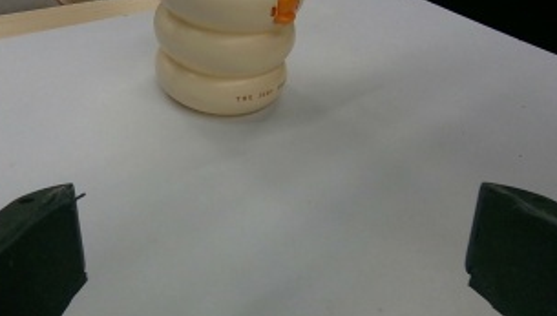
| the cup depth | 25.4 centimetres |
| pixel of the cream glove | can't see any cream glove |
